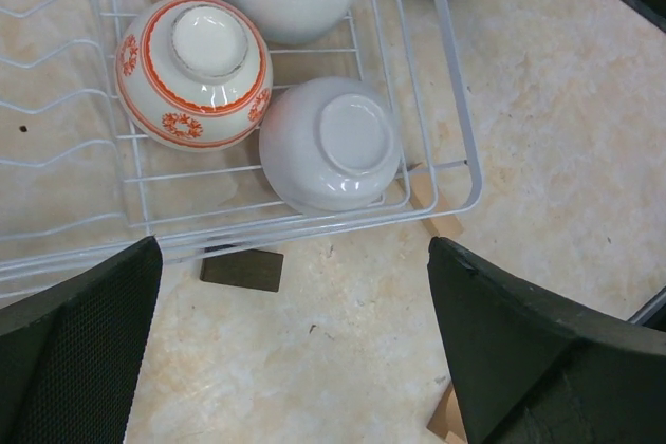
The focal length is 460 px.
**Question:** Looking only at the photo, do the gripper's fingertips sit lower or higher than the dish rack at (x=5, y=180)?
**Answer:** lower

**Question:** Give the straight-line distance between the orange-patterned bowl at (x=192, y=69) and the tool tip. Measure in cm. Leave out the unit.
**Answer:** 16.8

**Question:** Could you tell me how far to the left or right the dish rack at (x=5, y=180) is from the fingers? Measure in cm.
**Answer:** left: 19.9

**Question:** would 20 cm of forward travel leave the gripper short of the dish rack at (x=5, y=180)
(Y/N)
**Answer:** N

